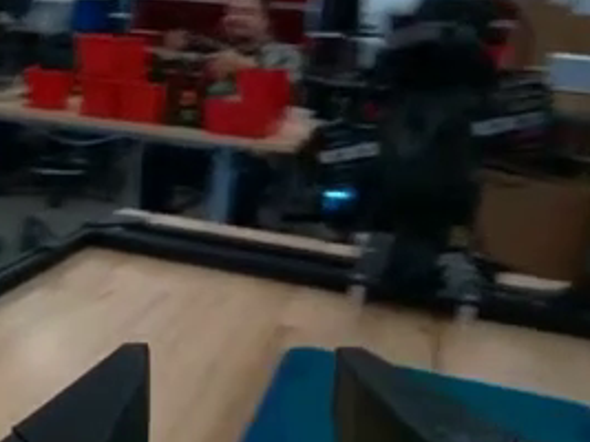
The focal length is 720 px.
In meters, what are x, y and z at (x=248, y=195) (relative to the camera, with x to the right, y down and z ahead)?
(-0.197, -0.101, 2.915)

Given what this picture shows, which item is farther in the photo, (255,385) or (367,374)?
(255,385)

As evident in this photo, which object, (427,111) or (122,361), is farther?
(427,111)

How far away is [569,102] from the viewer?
2.316 m

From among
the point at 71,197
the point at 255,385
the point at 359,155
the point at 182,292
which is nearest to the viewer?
the point at 255,385

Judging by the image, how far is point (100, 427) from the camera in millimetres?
73

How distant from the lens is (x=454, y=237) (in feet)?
2.509

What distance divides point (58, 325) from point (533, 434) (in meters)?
0.380

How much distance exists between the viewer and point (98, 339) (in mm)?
583

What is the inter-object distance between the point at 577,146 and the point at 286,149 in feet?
3.256

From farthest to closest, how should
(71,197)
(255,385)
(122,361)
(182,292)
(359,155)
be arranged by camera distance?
(71,197) > (182,292) > (359,155) > (255,385) > (122,361)

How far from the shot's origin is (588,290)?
2.453 ft

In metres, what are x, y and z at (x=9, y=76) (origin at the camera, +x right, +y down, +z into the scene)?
(-1.212, -0.618, 2.934)

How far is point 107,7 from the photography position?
14.681ft

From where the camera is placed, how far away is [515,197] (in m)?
2.463

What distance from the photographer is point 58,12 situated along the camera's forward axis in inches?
161.48

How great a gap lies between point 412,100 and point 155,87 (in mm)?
1976

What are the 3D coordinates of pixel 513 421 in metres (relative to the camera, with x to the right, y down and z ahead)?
(0.126, 0.118, 0.435)

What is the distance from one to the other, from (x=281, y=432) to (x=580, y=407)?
17.2 centimetres

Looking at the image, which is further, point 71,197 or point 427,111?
point 71,197

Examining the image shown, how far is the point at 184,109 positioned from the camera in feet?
8.126

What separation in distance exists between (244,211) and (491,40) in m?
2.326

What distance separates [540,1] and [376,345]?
2.228 metres
